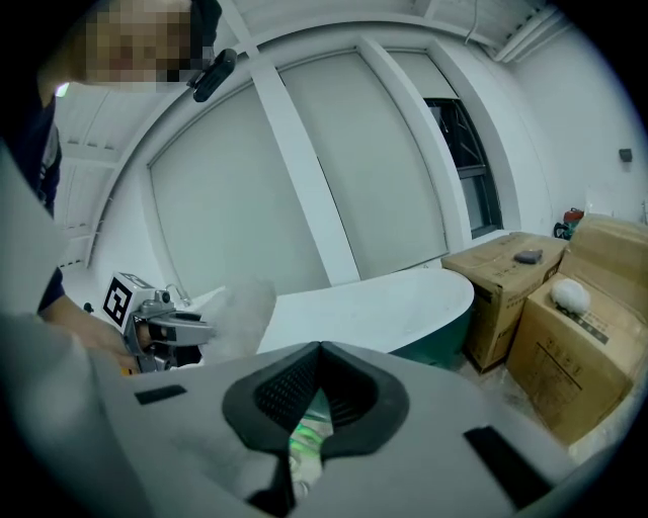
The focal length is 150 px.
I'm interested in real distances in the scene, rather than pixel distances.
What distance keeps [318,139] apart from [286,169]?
32.9 centimetres

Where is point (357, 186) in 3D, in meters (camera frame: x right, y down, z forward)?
(0.233, -0.536, 1.013)

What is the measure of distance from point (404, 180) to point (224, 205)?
4.672 feet

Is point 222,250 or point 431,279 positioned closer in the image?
point 431,279

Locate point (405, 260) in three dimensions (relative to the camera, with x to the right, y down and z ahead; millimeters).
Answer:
(630, -9, 1121)

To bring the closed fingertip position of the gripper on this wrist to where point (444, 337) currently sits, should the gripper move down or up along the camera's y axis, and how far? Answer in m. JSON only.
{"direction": "down", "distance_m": 0.206}

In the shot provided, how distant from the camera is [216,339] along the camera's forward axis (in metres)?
0.154

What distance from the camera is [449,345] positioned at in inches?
17.69

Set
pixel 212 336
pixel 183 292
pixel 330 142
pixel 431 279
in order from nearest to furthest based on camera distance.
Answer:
pixel 212 336 < pixel 431 279 < pixel 330 142 < pixel 183 292

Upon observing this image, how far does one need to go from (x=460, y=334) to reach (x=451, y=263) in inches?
15.73

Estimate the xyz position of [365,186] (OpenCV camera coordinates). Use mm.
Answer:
(284, -538, 1011)

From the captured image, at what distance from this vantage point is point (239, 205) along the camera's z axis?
1080 millimetres

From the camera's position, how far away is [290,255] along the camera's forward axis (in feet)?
3.806

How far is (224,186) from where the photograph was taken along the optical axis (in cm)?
104.3

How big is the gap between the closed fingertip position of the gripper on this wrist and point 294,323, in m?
0.892

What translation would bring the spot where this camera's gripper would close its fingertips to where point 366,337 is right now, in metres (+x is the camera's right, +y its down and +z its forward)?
(0.210, 0.324, 0.596)

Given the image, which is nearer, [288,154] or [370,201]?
[288,154]

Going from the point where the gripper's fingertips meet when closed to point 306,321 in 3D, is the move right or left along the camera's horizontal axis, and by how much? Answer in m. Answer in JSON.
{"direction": "left", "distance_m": 0.110}

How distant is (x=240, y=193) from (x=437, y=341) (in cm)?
146.7

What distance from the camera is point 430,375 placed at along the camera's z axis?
2.48 inches

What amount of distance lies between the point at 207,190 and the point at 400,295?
1.660 meters

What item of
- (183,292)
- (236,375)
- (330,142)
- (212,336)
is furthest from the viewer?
(183,292)

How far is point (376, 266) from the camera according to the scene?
3.746 feet

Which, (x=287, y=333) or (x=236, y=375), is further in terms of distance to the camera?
(x=287, y=333)

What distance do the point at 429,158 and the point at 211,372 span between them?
1400 millimetres

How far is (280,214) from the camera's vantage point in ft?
3.577

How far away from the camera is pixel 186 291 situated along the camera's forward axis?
1.292 m
